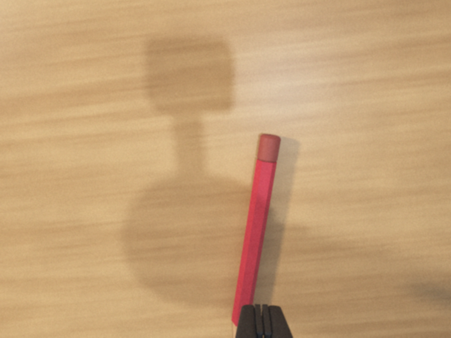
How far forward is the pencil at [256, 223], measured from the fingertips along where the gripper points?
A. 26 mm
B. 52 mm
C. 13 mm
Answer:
B. 52 mm
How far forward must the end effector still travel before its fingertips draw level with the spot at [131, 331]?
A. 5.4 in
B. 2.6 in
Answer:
B. 2.6 in
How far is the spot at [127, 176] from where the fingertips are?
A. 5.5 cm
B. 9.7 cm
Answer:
B. 9.7 cm
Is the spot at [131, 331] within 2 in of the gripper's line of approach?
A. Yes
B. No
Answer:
B. No
